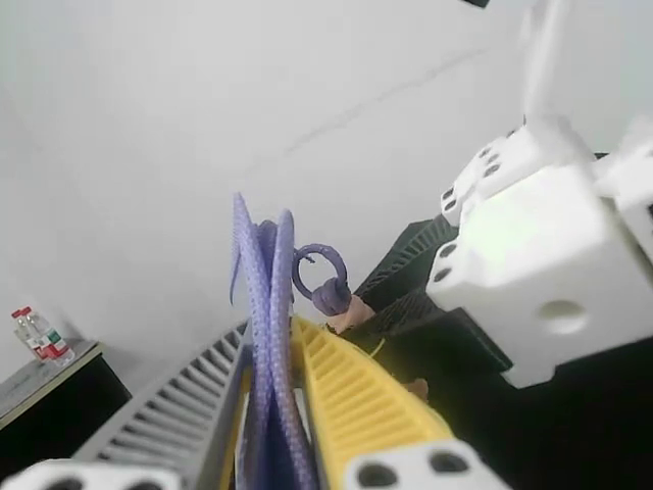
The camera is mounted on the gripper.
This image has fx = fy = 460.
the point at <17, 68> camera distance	41.2 in
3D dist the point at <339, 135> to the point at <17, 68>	29.7 in
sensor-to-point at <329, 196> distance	37.7 in
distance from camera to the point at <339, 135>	35.3 in
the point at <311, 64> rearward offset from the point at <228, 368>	29.7 in
